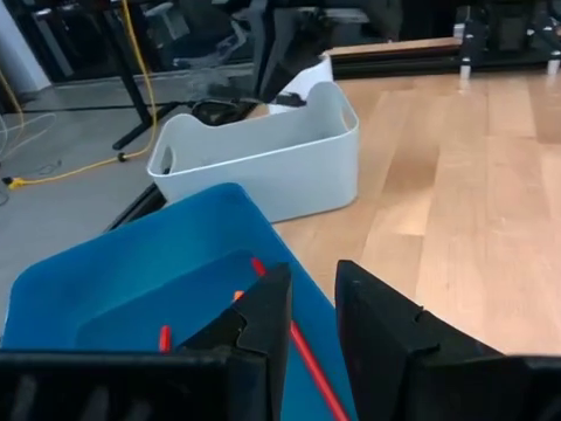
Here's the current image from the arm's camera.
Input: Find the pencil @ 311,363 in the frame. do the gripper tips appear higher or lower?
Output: higher
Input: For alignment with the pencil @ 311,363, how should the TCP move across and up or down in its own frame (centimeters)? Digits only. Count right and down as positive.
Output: 1.0, 11.9
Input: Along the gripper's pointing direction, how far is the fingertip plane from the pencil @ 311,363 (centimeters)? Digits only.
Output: 10.1
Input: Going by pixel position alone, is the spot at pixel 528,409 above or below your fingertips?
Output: below
